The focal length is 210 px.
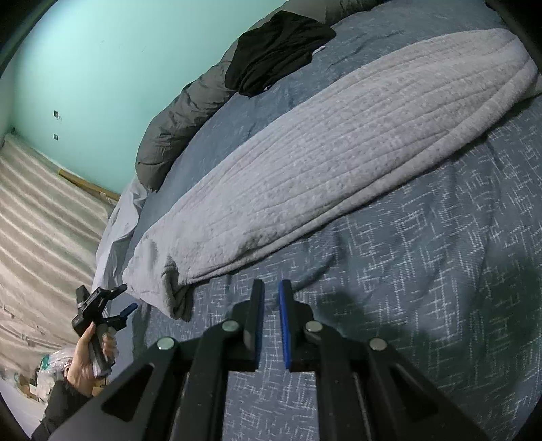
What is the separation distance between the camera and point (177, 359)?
0.062m

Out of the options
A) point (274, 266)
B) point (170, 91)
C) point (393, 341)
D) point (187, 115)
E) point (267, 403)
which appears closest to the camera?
point (393, 341)

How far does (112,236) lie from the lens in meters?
1.060

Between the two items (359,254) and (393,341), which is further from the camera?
(359,254)

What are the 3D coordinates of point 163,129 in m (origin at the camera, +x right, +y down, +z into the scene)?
(-0.474, -0.455, 0.749)

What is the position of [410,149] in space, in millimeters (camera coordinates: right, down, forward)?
(98, -58, 113)

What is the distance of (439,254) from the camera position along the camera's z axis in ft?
0.314

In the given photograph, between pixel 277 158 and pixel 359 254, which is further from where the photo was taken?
pixel 277 158

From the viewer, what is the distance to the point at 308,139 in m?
0.189

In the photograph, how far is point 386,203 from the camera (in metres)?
0.134

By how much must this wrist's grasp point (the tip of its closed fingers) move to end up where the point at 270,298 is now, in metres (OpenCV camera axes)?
(-0.002, 0.022, 0.051)

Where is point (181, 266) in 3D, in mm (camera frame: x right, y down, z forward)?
(-128, 48, 278)

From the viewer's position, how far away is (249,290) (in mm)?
205

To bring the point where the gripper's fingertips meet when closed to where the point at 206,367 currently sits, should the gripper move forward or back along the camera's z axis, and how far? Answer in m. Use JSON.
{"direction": "back", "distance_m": 0.073}

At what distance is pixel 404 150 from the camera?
0.116m

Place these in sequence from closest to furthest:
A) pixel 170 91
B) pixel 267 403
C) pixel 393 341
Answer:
pixel 393 341 < pixel 267 403 < pixel 170 91

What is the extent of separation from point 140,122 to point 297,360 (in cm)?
149.8

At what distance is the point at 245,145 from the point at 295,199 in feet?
0.532

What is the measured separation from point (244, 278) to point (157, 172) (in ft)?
2.928

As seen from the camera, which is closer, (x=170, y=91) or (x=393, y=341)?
(x=393, y=341)

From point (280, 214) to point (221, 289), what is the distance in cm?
11.6

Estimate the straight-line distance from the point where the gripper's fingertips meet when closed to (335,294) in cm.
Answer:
4.8

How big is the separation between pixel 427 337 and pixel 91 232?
6.860 ft

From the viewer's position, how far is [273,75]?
1.416 feet

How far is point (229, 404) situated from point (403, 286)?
7.52 inches

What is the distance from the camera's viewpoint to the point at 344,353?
0.062 m

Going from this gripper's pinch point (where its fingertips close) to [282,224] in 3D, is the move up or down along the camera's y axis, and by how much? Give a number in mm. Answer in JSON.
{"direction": "up", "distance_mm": 43}
